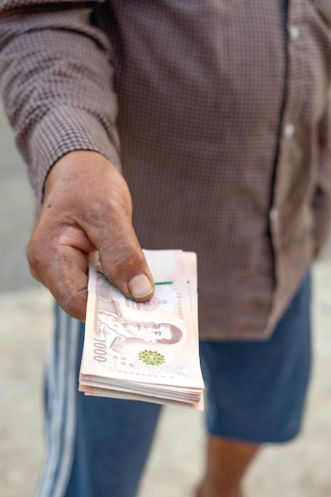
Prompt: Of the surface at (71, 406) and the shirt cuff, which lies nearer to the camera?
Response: shirt cuff

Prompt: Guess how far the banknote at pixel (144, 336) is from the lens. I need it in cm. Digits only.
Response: 89.5

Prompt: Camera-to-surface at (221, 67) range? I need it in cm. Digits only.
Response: 112.4

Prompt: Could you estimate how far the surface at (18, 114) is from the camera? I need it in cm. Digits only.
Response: 102.5

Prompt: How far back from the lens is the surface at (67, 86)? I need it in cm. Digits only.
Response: 100.9

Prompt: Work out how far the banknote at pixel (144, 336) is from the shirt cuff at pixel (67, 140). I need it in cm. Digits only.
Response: 19.2

